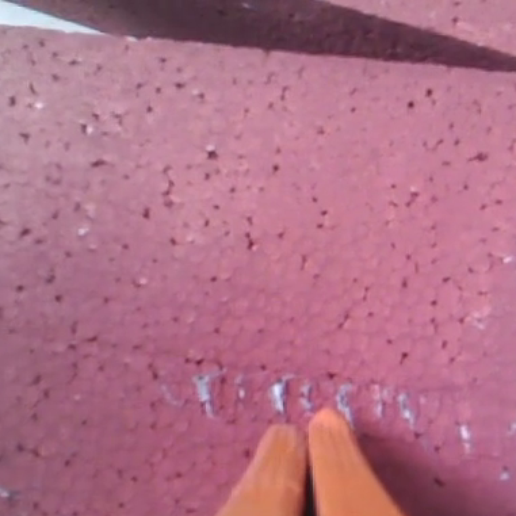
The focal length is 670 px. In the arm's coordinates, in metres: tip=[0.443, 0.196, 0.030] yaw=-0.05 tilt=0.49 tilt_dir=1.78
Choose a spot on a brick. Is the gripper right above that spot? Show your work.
Brick: at (161, 247)
Going straight down, the gripper lands at: (311, 472)
Gap right in the image ~ -0.031 m
Gap up in the image ~ 0.041 m
Image right, in the arm's axes = (cos(yaw), sin(yaw)) = (cos(-0.05), sin(-0.05)) = (0.999, -0.050)
Image up, in the arm's axes = (-sin(yaw), cos(yaw)) = (0.050, 0.999)
Move = gap right * image right + gap up * image up = -0.031 * (0.999, -0.050) + 0.041 * (0.050, 0.999) = (-0.029, 0.043) m
Target = tip + move = (0.443, 0.196) + (-0.029, 0.043) = (0.414, 0.239) m
Distance to move = sqrt((-0.029)**2 + 0.043**2) = 0.052 m
Lined up (within 0.02 m)? 0.052 >= 0.02, so no
